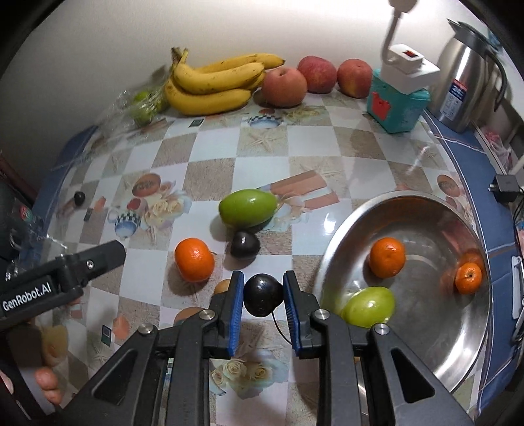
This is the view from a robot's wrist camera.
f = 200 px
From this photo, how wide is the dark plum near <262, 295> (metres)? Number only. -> 0.025
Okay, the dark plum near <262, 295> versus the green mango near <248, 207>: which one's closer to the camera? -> dark plum
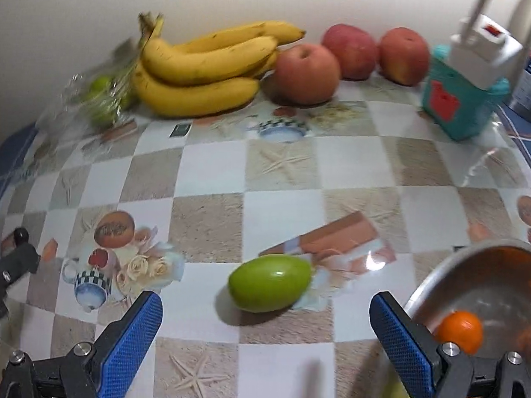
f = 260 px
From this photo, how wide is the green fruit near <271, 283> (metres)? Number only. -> 0.036
